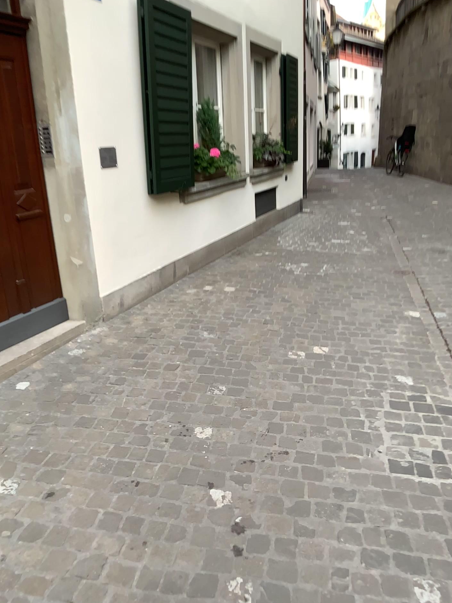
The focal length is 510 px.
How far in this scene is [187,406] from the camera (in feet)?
9.03

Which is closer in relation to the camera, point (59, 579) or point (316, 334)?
point (59, 579)

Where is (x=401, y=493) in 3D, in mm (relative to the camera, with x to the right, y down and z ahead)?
(721, 789, 2106)

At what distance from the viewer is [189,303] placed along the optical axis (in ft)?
14.0

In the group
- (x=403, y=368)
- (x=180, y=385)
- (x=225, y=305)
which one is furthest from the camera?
(x=225, y=305)

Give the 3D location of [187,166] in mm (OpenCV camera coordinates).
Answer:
(-366, -1278, 4845)

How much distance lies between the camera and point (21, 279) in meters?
3.39

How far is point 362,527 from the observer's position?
6.36 ft

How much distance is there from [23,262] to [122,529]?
2.06 m

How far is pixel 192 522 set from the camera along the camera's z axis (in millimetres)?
1969

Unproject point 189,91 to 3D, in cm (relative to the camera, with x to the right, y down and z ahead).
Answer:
(-34, -194, 473)

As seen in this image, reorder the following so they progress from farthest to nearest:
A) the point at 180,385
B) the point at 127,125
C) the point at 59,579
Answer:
the point at 127,125 > the point at 180,385 > the point at 59,579

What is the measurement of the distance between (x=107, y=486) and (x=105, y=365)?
44.7 inches

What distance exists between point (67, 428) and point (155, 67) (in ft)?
9.65

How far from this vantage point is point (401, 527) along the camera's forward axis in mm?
1935

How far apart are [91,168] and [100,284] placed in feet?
2.75

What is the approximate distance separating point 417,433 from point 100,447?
1536 millimetres

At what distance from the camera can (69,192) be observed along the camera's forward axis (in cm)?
352

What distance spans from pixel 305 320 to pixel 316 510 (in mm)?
2058

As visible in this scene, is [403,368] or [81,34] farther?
[81,34]

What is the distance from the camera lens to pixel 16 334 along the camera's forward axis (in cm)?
335

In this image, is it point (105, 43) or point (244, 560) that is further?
point (105, 43)

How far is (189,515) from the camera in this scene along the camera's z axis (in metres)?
2.01
